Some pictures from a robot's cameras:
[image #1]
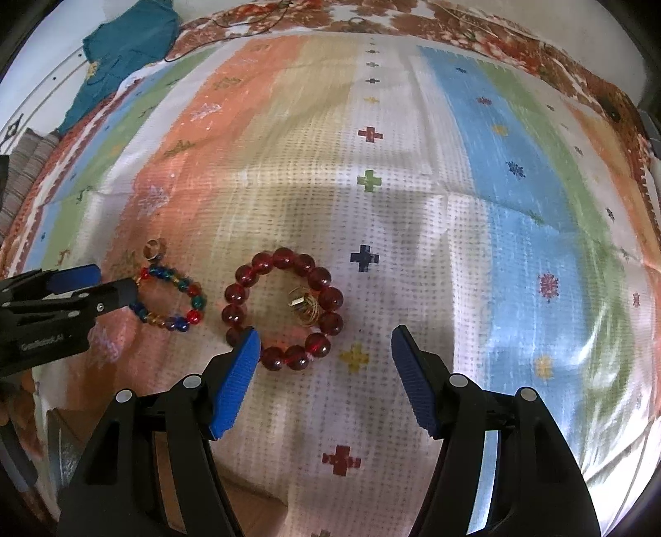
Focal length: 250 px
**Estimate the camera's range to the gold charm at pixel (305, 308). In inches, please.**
About 5.4 inches from the camera.

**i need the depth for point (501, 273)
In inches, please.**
I'd estimate 5.4 inches.

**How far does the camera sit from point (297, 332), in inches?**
5.3 inches.

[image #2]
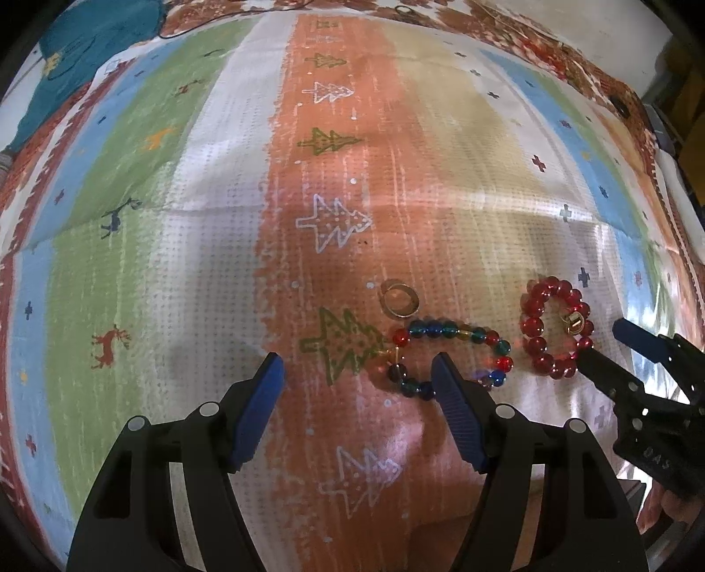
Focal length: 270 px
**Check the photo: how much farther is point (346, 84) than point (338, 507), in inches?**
It's 3.6 inches deeper.

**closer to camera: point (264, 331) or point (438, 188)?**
Pretty sure it's point (264, 331).

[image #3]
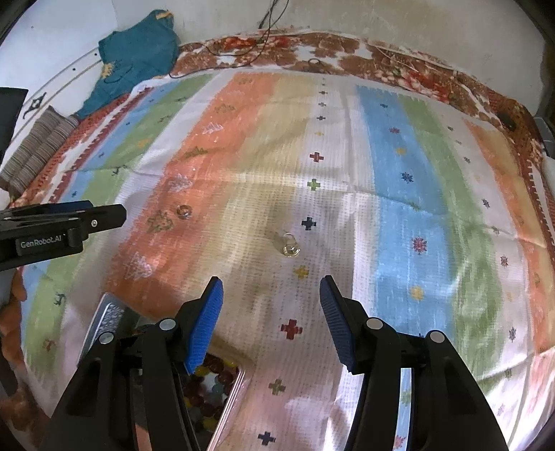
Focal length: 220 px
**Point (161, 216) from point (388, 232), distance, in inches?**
They're about 11.3 inches apart.

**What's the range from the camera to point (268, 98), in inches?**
It's about 16.0 inches away.

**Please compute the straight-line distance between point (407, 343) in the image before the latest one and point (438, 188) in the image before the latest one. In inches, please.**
I'd say 4.0 inches.

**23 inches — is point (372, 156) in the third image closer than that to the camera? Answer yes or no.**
Yes.

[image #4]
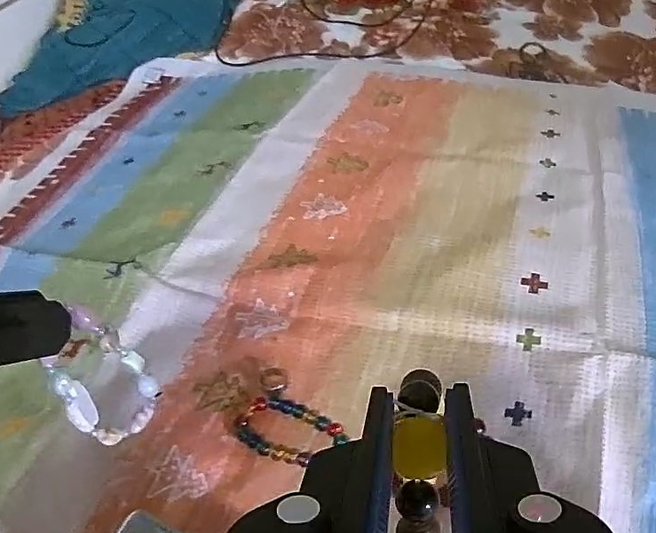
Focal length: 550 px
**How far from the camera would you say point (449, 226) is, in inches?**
Around 17.3 inches.

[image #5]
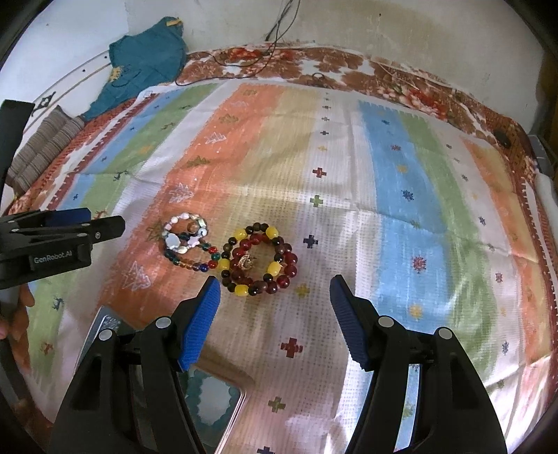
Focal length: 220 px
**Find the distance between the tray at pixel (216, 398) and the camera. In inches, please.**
Close to 5.6 inches.

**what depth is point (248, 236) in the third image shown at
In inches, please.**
Point (248, 236) in the third image shown sits about 9.6 inches away.

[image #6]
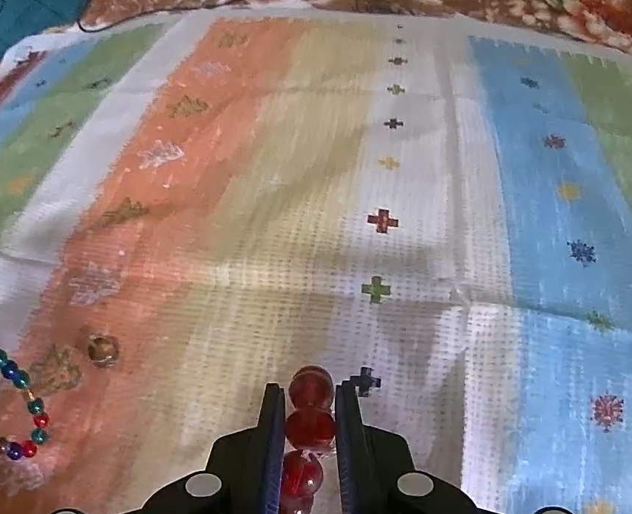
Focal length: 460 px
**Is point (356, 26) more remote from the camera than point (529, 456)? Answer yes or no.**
Yes.

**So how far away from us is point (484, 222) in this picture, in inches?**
Its depth is about 11.4 inches.

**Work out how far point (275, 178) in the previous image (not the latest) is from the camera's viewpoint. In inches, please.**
That's 11.3 inches.

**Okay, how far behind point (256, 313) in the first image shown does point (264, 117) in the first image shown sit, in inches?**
Point (264, 117) in the first image shown is 2.7 inches farther back.

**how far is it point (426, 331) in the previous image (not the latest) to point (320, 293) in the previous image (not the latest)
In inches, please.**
5.3 inches

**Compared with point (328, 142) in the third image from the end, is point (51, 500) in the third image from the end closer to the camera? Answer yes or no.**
Yes.

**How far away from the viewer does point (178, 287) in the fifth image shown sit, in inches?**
I'd estimate 8.2 inches.

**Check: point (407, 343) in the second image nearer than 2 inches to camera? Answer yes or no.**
No.

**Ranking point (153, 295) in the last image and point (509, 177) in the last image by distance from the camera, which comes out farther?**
I'd go with point (509, 177) in the last image.

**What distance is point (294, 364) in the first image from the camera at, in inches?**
It's roughly 4.9 inches from the lens.

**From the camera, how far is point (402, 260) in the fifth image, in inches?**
The camera is 8.7 inches from point (402, 260) in the fifth image.

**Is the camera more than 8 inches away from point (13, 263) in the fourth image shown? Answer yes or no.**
Yes.

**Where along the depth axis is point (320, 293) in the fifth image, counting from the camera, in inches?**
8.0 inches.

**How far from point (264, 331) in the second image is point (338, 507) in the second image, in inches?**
The distance is about 3.6 inches.

